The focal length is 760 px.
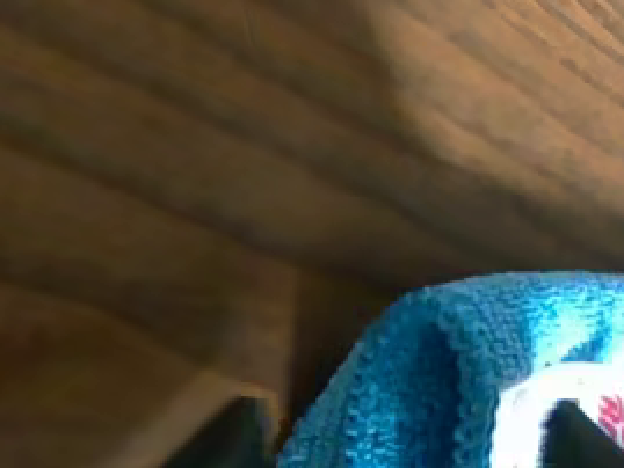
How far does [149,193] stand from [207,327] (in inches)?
0.87

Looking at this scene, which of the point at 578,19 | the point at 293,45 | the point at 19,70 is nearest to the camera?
the point at 19,70

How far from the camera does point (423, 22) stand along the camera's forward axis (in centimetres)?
13.1

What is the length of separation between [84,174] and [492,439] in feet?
0.201

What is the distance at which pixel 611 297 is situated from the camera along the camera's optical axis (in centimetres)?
12.6

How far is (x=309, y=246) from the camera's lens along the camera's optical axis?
0.404 feet

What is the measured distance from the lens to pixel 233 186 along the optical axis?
113 millimetres

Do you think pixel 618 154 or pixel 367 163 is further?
pixel 618 154

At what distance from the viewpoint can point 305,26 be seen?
117 mm

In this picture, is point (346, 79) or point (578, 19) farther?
point (578, 19)

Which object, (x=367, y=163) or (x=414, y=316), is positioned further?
(x=367, y=163)

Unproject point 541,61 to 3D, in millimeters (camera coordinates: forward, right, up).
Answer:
(152, 48, 36)

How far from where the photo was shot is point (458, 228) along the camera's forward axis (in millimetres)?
144

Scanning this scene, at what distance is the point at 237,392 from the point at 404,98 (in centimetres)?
5.6

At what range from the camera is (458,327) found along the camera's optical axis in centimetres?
10.0

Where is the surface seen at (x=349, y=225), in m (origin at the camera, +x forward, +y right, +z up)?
(0.127, 0.007, 0.002)

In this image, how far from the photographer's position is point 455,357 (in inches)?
3.92

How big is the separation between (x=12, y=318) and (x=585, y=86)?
12.5cm

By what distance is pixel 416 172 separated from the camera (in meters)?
0.135

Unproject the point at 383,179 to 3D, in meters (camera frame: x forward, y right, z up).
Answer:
(0.130, 0.013, 0.010)

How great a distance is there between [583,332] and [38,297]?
0.254 ft

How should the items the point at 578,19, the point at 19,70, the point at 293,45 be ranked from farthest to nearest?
the point at 578,19 > the point at 293,45 > the point at 19,70
